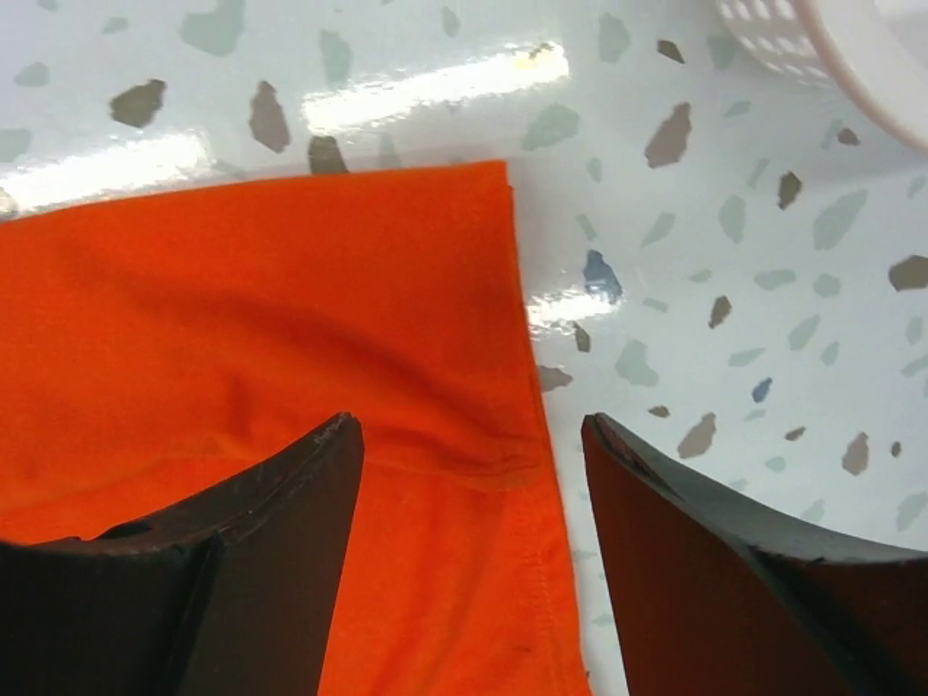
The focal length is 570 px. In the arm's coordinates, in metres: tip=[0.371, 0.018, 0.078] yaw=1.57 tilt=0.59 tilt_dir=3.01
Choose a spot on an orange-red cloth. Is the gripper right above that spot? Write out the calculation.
Orange-red cloth: pixel (192, 326)
Where the gripper would land: (457, 355)
Gap right in the image: about -0.092 m
Gap up in the image: about 0.013 m
Image right, in the arm's axes = (cos(yaw), sin(yaw)) = (cos(1.57), sin(1.57)) = (0.001, 1.000)
Image up, in the arm's axes = (-sin(yaw), cos(yaw)) = (-1.000, 0.001)
Move = gap right * image right + gap up * image up = -0.092 * (0.001, 1.000) + 0.013 * (-1.000, 0.001) = (-0.013, -0.092) m
New position = tip + move = (0.371, 0.018) + (-0.013, -0.092) = (0.358, -0.074) m
Distance to move = sqrt((-0.013)^2 + (-0.092)^2) = 0.093 m
Lined up (within 0.02 m)? 0.093 >= 0.02, so no
